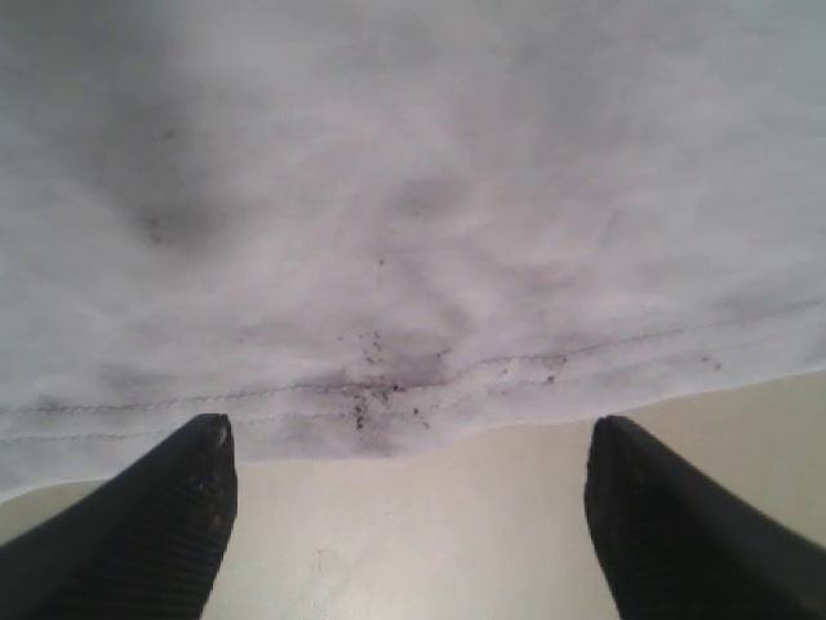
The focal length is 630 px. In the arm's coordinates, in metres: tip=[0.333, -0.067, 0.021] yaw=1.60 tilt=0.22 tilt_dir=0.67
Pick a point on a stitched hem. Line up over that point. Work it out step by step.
Stitched hem: pixel (387, 402)
Spot straight below the gripper: (389, 310)
Offset right in the image ~ 0.000 m
Offset up in the image ~ -0.030 m
Image right, in the arm's axes = (cos(yaw), sin(yaw)) = (cos(1.60), sin(1.60)) = (-0.029, 1.000)
Image up, in the arm's axes = (-sin(yaw), cos(yaw)) = (-1.000, -0.029)
Move = offset right * image right + offset up * image up = 0.000 * (-0.029, 1.000) + (-0.030) * (-1.000, -0.029) = (0.030, 0.001) m
Target = tip + move = (0.333, -0.067) + (0.030, 0.001) = (0.363, -0.066) m
Length of the move = sqrt(0.030**2 + 0.001**2) = 0.030 m
Already lined up (within 0.02 m)? 0.030 >= 0.02, so no
